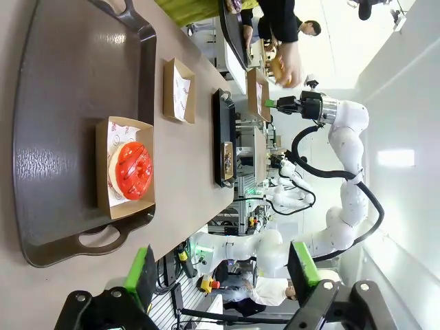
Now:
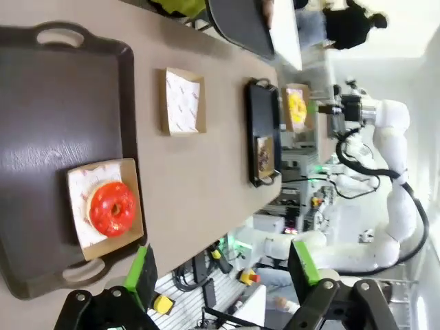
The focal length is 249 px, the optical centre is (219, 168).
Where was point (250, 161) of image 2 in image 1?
[216, 164]
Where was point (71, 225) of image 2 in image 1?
[95, 184]
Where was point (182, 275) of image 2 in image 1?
[156, 275]
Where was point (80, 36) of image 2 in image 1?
[123, 5]
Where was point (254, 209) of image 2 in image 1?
[217, 210]
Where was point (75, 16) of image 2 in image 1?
out of view
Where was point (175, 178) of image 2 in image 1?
[169, 161]
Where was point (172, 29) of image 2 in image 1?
[173, 29]
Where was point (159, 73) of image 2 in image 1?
[164, 64]
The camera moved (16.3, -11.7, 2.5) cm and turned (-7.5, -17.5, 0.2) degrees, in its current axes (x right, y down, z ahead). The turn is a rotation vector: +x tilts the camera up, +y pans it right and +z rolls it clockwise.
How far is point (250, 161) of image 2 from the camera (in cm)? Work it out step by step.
Same point in image 1: (216, 164)
Lens distortion: small
Corrected for the turn = (216, 164) rotated by (7.5, 17.5, -0.2) degrees = (295, 130)
Parallax in x = 295 − 250 = 45 px
Pixels from centre = 295 − 219 = 76 px
Depth = (focal length × move right − pixels from centre × move ahead) ÷ parallax = (249 × 16.3 − 76 × 2.5) ÷ 45 = (4058.7 − 190) ÷ 45 = 3868.7 ÷ 45 = 86.0 cm
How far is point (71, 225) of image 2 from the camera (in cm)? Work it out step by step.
Same point in image 1: (95, 184)
Lens distortion: too large to triangulate
Depth by eye ≈ 34.8 cm
